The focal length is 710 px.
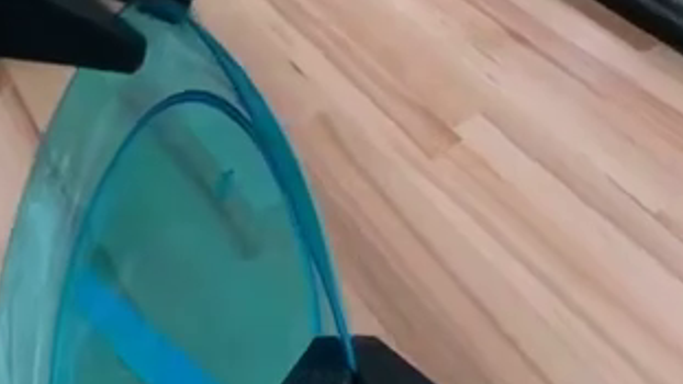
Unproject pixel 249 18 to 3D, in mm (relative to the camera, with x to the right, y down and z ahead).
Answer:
(-75, -137, 576)

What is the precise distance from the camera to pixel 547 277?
1.320 ft

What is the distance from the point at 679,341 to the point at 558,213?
0.315 feet

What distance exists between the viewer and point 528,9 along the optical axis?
0.544 m

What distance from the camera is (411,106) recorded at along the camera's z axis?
49.6cm

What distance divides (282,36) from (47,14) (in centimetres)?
40.2

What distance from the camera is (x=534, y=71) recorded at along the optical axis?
19.85 inches

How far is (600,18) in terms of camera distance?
529mm

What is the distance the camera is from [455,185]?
450mm

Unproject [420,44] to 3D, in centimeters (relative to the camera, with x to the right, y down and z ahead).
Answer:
(5.6, -10.6, 53.4)

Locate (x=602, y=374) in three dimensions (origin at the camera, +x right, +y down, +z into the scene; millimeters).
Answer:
(130, 92, 363)

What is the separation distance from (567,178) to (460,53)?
0.432ft

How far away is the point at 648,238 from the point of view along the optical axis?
1.348 ft

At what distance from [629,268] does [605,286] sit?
1.8 centimetres

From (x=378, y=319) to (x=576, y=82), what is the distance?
0.219m

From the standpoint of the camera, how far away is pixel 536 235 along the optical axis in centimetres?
42.0

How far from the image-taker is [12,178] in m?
0.495

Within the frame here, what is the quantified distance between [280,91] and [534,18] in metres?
0.191
